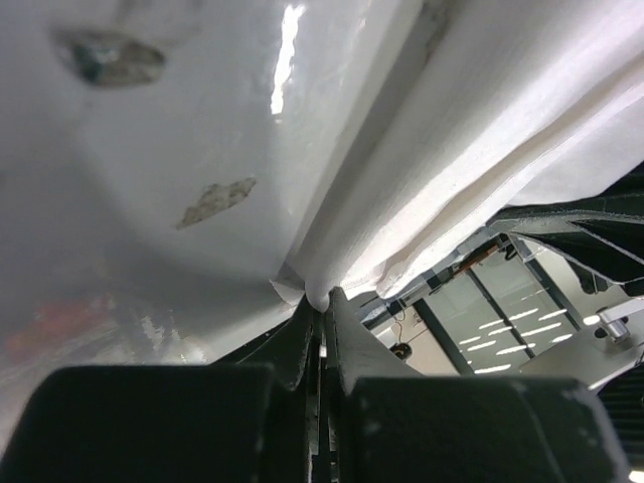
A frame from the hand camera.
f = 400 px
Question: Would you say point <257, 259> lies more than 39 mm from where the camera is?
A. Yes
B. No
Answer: A. Yes

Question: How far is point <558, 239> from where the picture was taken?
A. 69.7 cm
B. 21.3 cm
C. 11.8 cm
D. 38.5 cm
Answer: B. 21.3 cm

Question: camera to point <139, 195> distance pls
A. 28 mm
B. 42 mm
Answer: B. 42 mm

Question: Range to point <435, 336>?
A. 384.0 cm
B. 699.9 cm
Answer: A. 384.0 cm

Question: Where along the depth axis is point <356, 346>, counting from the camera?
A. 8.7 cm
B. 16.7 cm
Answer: A. 8.7 cm

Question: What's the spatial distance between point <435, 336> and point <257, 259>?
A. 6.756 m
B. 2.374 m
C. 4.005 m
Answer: C. 4.005 m

